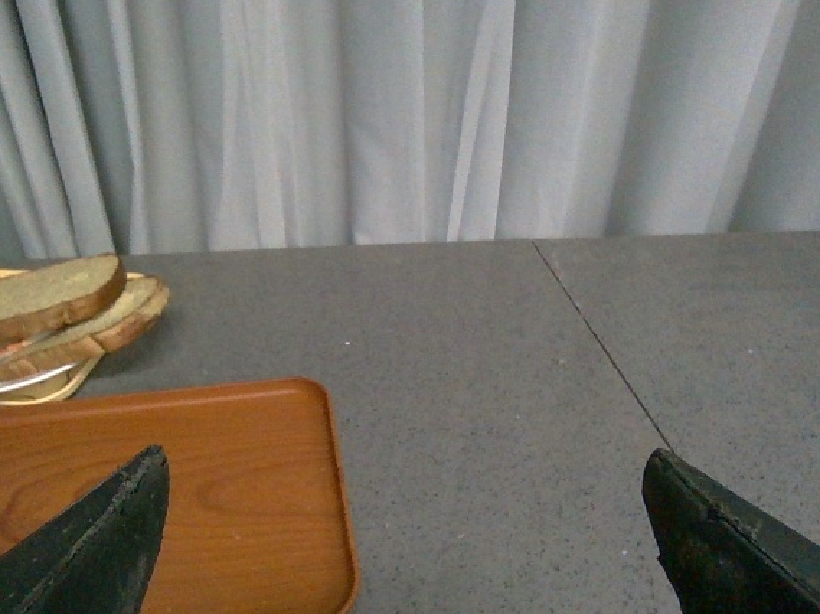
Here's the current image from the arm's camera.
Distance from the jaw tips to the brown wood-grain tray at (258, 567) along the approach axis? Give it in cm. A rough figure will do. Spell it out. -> fifteen centimetres
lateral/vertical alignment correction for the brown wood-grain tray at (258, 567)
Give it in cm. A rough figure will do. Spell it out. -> left: seven centimetres, down: twenty-three centimetres
